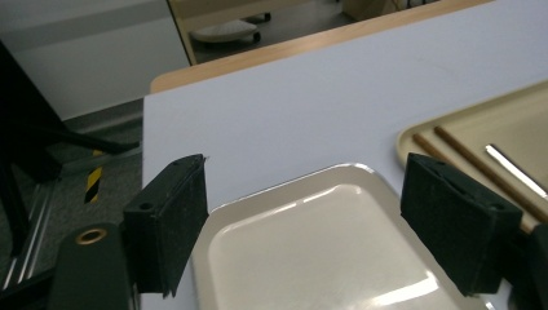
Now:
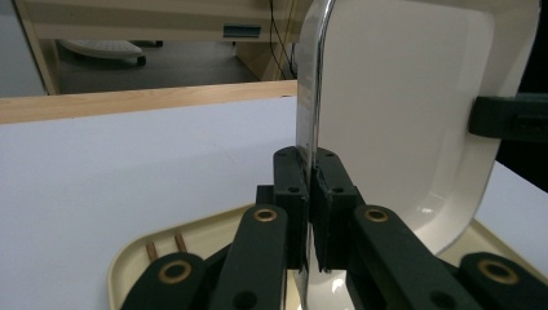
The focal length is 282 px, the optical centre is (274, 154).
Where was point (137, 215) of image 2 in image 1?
[385, 117]
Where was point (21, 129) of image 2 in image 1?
[256, 71]
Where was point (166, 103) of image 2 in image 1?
[346, 39]
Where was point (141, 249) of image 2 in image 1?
[409, 137]
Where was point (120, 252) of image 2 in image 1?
[400, 138]
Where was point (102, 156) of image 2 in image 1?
[327, 81]
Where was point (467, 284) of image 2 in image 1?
on the gripper
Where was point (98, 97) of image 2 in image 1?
[288, 44]
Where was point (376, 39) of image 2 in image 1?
out of view
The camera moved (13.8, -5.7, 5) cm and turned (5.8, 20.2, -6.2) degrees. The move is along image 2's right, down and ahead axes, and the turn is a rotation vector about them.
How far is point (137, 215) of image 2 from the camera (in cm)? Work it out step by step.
Match in image 1: (385, 117)
Lens distortion: small
Without the rotation = (385, 117) rotated by (-5.8, -20.2, 6.2) degrees = (282, 154)
Parallax in x = 282 − 137 = 145 px
Pixels from centre = 282 − 274 = 8 px
Depth = (focal length × move right − pixels from centre × move ahead) / parallax = (282 × 13.8 − 8 × 5) / 145 = (3891.6 − 40) / 145 = 3851.6 / 145 = 26.6 cm
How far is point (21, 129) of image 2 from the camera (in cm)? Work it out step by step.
Match in image 1: (256, 71)
Lens distortion: small
Without the rotation = (256, 71) rotated by (-5.8, -20.2, 6.2) degrees = (160, 89)
Parallax in x = 160 − 21 = 139 px
Pixels from centre = 160 − 274 = -114 px
Depth = (focal length × move right − pixels from centre × move ahead) / parallax = (282 × 13.8 − (-114) × 5) / 139 = (3891.6 − (-570)) / 139 = 4461.6 / 139 = 32.1 cm
